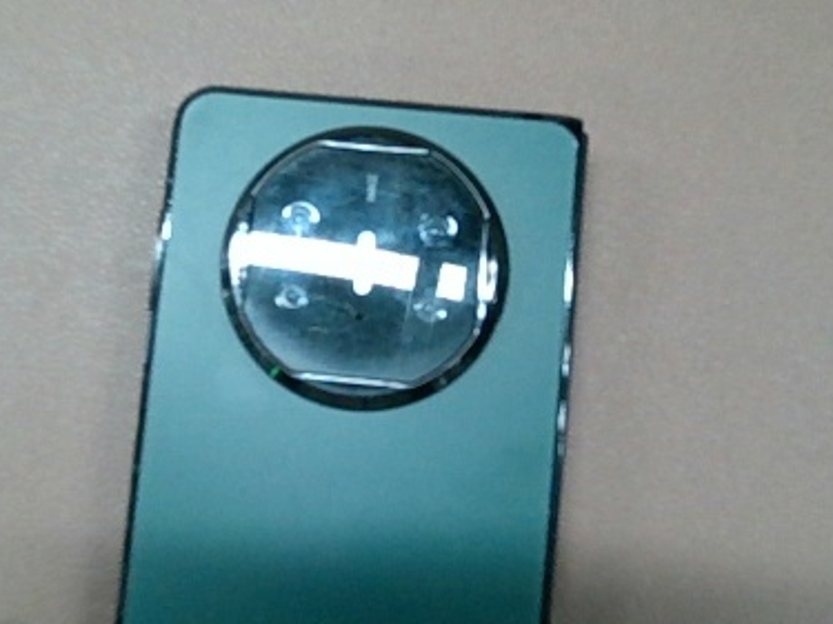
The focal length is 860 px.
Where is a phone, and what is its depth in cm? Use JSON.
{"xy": [340, 540], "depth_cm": 13.6}
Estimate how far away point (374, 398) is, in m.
0.138
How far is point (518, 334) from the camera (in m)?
0.139
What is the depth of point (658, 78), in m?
0.159
